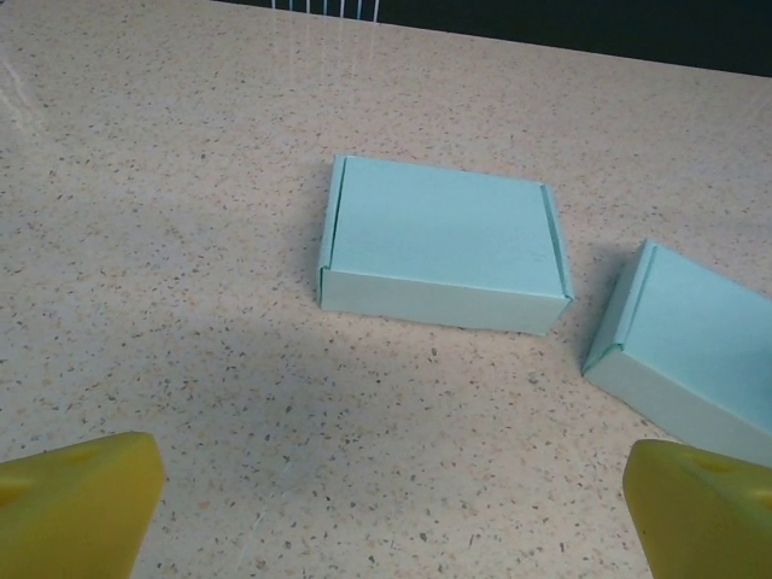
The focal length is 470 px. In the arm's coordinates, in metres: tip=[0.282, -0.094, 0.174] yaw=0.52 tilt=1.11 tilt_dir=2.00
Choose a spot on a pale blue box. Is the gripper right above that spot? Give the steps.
Pale blue box: at (427, 244)
Spot straight below the gripper: (335, 557)
Offset right in the picture ≈ 0.042 m
Offset up in the picture ≈ 0.165 m
Picture right, in the arm's axes = (cos(yaw), sin(yaw)) = (cos(0.52), sin(0.52)) = (0.868, 0.497)
Picture up, in the arm's axes = (-sin(yaw), cos(yaw)) = (-0.497, 0.868)
Move = offset right · picture right + offset up · picture up = 0.042 · (0.868, 0.497) + 0.165 · (-0.497, 0.868) = (-0.046, 0.164) m
Goal = tip + move = (0.282, -0.094) + (-0.046, 0.164) = (0.236, 0.070) m
Length of the move = √((-0.046)² + 0.164²) = 0.170 m
Lined up (within 0.02 m)? 0.170 ≥ 0.02, so no
